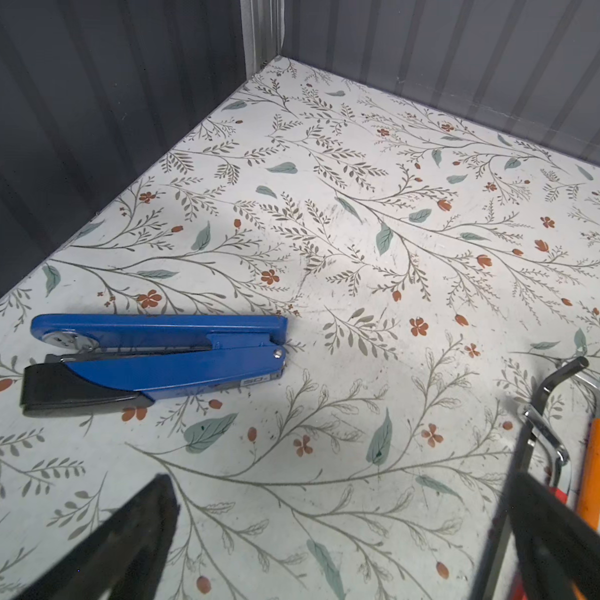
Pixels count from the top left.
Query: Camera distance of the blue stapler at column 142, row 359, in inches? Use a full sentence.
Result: Along the camera's viewing axis, the blue stapler at column 142, row 359 is 8 inches out.
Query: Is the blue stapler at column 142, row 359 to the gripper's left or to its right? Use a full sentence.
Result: From the hand's current position, the blue stapler at column 142, row 359 is to the left.
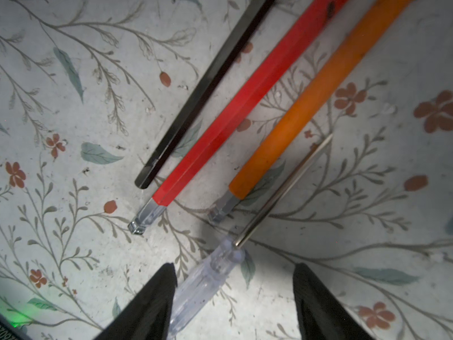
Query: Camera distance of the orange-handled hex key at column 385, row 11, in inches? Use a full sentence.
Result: Along the camera's viewing axis, the orange-handled hex key at column 385, row 11 is 3 inches out.
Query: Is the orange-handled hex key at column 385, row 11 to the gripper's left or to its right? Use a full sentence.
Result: From the hand's current position, the orange-handled hex key at column 385, row 11 is to the right.
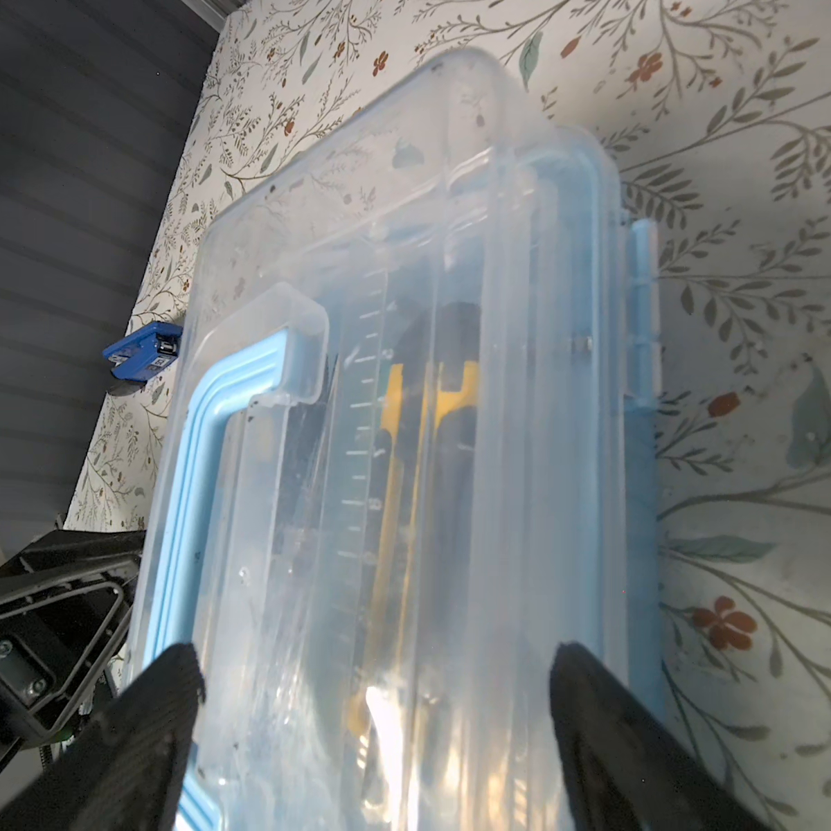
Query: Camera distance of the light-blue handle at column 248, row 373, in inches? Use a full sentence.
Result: Along the camera's viewing axis, the light-blue handle at column 248, row 373 is 6 inches out.
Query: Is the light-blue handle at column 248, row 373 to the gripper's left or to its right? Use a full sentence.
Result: From the hand's current position, the light-blue handle at column 248, row 373 is to the left.
